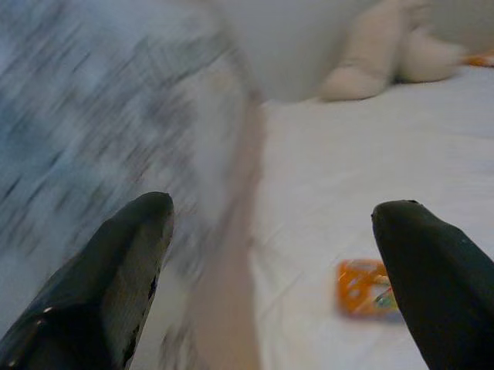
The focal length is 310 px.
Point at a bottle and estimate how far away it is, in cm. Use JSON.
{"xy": [363, 290], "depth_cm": 31.6}
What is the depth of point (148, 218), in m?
0.084
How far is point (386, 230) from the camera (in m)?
0.092
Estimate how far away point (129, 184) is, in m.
0.237
